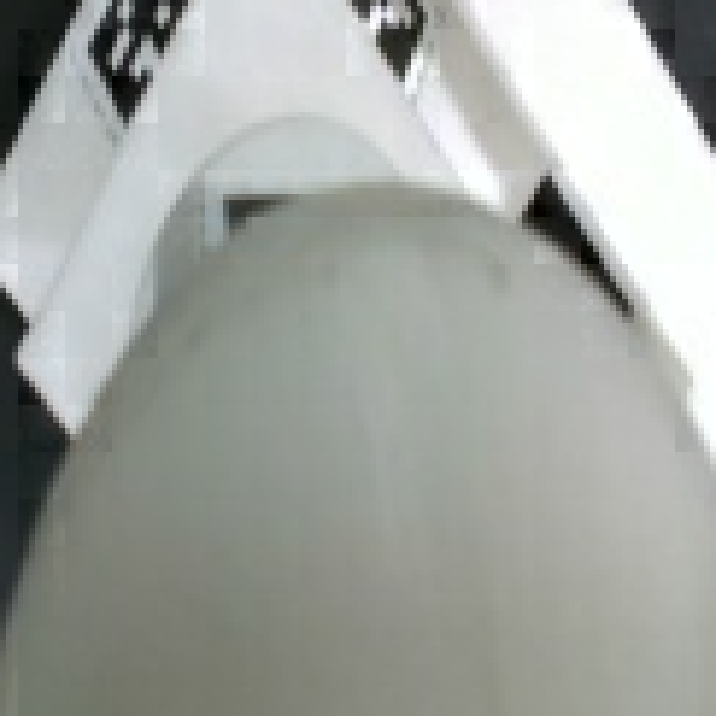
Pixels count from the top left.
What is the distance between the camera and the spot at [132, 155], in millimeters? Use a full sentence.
The spot at [132, 155] has a depth from the camera of 132 mm.
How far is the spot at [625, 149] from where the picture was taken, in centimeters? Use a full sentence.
The camera sees the spot at [625, 149] at a depth of 17.5 cm.
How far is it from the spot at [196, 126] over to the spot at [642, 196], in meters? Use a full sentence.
Measured in 3D, the distance from the spot at [196, 126] to the spot at [642, 196] is 0.089 m.
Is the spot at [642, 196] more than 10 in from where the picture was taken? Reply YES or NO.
NO
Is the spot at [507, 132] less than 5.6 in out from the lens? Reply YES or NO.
NO
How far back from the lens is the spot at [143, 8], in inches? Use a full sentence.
The depth of the spot at [143, 8] is 6.9 in.
